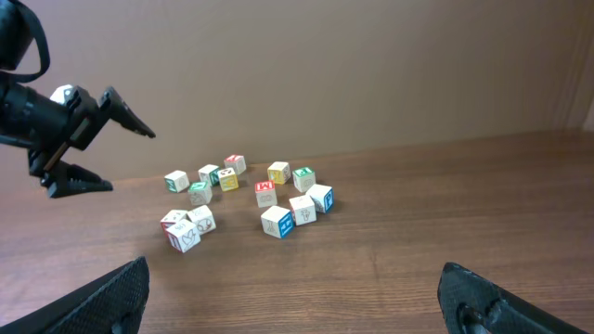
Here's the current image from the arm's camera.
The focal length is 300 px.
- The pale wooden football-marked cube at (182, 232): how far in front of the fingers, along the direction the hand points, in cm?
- The pale wooden football-marked cube at (182, 232) is 25.7 cm ahead.
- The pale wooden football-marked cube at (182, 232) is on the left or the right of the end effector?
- Pretty sure it's left.
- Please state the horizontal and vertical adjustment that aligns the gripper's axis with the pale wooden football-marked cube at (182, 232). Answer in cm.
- Aligning the claw with the pale wooden football-marked cube at (182, 232) in the gripper frame takes 15.2 cm to the left and 17.8 cm down.
